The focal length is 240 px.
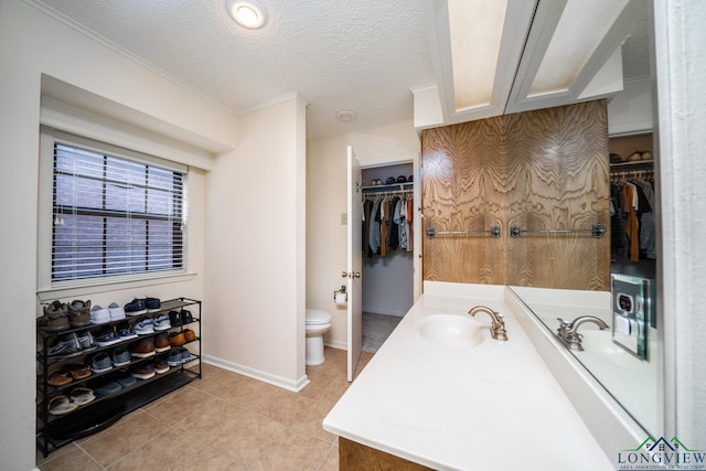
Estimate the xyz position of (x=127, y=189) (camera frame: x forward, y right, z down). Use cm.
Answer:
(184, -176, -36)

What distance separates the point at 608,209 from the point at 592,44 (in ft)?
1.64

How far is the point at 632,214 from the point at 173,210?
276 cm

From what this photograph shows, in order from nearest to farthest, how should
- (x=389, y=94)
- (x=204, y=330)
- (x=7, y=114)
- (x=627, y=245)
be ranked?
1. (x=627, y=245)
2. (x=7, y=114)
3. (x=389, y=94)
4. (x=204, y=330)

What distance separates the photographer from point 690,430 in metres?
0.30

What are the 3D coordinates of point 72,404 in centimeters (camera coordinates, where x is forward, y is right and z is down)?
(136, -162, 98)

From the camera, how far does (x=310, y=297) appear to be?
2672mm

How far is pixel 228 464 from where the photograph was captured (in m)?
1.20

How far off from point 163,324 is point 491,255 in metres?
2.46

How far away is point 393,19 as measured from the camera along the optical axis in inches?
48.7

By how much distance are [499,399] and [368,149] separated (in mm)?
2272

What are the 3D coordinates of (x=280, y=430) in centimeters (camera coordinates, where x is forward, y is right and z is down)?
(142, -44, 118)

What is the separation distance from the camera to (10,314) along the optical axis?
3.51 ft

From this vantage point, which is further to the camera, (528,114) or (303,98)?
(303,98)

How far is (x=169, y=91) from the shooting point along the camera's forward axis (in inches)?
65.8

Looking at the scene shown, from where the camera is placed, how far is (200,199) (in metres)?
2.28

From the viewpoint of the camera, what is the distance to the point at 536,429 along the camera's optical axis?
514 mm

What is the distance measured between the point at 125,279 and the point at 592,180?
2.80m

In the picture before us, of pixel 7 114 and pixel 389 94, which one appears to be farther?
pixel 389 94

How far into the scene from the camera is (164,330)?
179cm

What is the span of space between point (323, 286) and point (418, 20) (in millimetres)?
2282

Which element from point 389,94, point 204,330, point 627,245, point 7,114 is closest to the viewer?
point 627,245

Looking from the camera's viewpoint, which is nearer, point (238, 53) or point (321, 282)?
point (238, 53)
